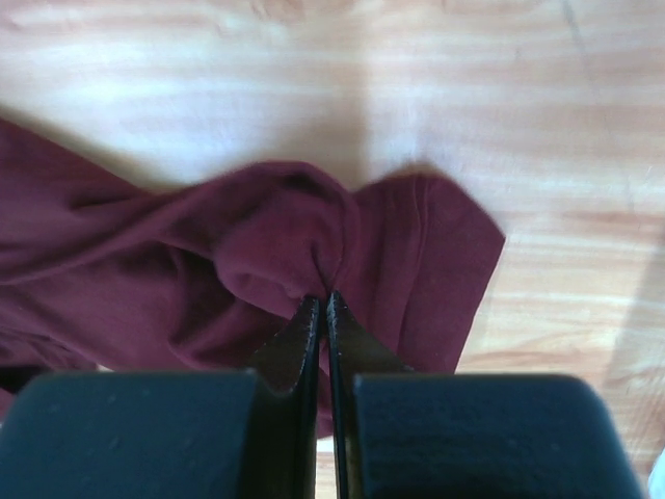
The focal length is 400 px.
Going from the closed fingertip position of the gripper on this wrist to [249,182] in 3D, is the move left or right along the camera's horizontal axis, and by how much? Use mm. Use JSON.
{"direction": "left", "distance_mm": 40}

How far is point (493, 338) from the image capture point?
24.8cm

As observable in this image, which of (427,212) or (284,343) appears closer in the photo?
(284,343)

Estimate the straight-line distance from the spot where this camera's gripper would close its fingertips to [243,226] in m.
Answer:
0.086

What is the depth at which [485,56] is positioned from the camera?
0.611 feet

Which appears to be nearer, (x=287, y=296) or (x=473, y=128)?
(x=473, y=128)

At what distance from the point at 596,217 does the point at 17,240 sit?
32.4 centimetres

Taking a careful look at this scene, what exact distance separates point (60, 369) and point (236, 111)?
207 mm

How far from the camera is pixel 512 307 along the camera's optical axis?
0.238 metres

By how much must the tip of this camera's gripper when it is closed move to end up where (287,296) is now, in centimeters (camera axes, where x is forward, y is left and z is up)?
(7.4, 2.1, -0.7)

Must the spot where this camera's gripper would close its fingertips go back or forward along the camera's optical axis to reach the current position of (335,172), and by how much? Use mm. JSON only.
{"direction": "forward", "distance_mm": 65}

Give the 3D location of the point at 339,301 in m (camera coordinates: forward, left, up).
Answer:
(0.132, -0.004, -0.018)

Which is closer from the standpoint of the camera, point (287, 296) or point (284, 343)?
point (284, 343)

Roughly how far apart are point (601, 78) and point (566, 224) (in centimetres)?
7.3

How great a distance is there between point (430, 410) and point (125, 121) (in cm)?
22.7

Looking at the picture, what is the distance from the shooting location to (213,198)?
0.713 feet

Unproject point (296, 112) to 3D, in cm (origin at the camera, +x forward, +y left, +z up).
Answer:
(20.3, 1.6, 6.8)

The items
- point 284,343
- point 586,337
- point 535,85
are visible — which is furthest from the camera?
point 586,337

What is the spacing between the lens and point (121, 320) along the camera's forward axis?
0.244m

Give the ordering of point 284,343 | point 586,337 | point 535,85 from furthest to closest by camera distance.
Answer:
point 586,337, point 535,85, point 284,343

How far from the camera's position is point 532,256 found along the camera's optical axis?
224 millimetres

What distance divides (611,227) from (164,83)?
9.69 inches

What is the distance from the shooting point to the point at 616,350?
24.5 cm

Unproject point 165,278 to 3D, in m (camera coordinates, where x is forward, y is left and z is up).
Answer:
(0.234, 0.095, -0.018)

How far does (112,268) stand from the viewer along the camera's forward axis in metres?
0.233

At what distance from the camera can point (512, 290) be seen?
0.234m

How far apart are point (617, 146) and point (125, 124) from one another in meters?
0.252
